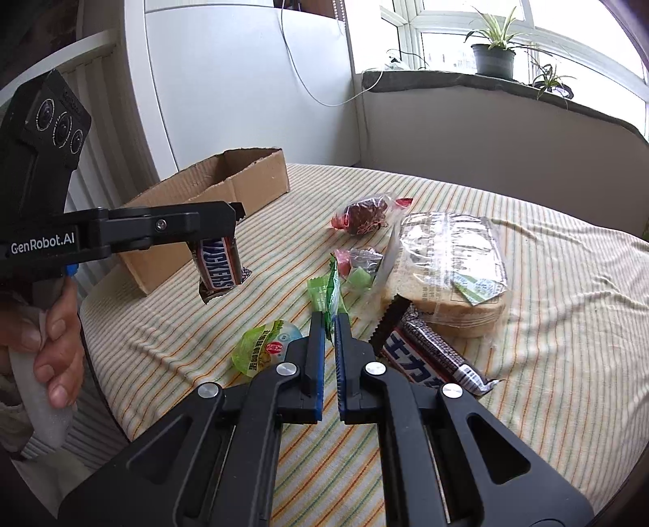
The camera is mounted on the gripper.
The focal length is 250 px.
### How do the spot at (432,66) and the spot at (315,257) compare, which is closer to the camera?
the spot at (315,257)

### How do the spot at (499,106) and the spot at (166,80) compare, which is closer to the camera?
the spot at (166,80)

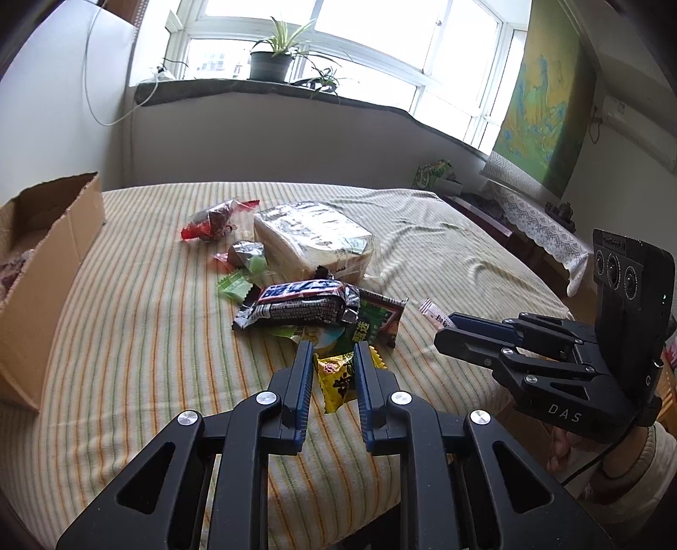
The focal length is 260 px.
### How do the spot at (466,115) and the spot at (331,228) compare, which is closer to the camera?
the spot at (331,228)

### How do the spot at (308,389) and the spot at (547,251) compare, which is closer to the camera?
the spot at (308,389)

